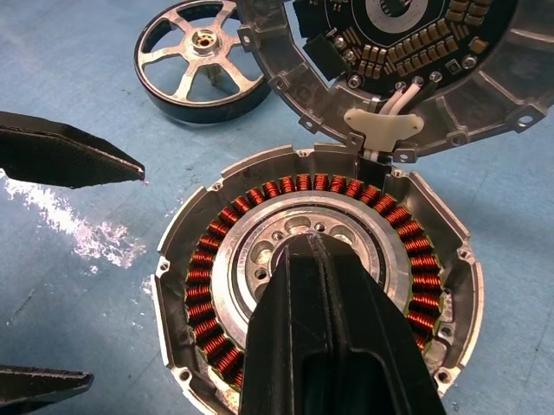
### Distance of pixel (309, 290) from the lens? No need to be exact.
0.07 m

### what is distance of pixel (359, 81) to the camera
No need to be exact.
0.11 m

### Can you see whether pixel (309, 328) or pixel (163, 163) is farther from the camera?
pixel (163, 163)

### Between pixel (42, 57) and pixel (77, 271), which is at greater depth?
pixel (42, 57)

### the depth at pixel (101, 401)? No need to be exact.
0.12 m

